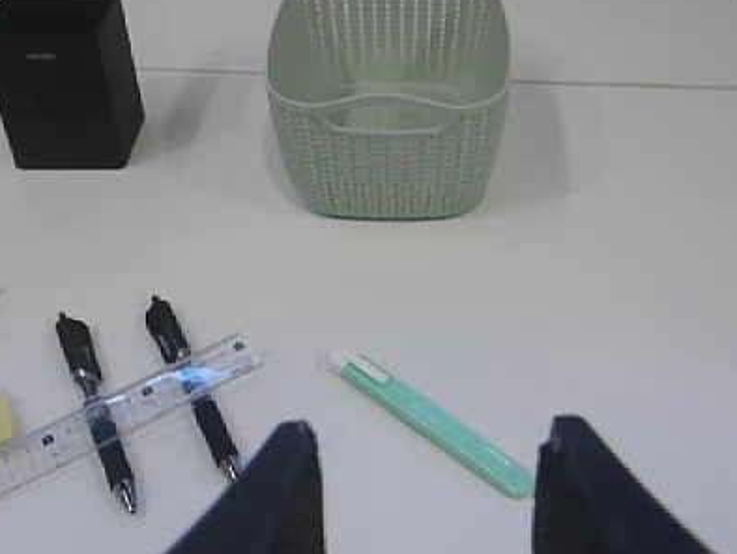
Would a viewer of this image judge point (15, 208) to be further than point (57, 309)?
Yes

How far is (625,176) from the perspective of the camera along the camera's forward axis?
0.629 meters

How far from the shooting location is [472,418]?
1.543 ft

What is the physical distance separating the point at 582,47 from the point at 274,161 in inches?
11.78

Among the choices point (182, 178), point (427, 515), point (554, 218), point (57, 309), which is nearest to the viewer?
point (427, 515)

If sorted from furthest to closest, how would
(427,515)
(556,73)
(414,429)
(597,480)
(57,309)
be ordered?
(556,73) → (57,309) → (414,429) → (427,515) → (597,480)

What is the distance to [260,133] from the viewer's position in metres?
0.683

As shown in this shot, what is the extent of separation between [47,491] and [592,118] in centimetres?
45.6

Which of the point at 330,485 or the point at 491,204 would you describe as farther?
the point at 491,204

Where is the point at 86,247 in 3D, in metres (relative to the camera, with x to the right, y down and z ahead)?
(-0.175, -0.018, 0.589)

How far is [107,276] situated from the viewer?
56.6cm

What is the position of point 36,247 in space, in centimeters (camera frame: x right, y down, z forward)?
(-20.6, -1.8, 59.1)

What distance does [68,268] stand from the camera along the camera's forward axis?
57.3 cm

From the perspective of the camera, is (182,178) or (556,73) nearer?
(182,178)

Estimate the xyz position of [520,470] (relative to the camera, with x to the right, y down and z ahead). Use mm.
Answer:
(73, 92, 436)

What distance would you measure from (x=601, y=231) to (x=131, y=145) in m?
0.336

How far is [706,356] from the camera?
1.630 feet

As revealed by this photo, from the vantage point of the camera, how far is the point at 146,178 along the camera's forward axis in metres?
0.644

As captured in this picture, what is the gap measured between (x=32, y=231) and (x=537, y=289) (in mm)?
321

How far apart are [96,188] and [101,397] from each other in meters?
0.209

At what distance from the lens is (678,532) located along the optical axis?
0.089 metres

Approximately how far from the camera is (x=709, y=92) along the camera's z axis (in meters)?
0.711

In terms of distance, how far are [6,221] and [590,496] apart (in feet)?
1.903
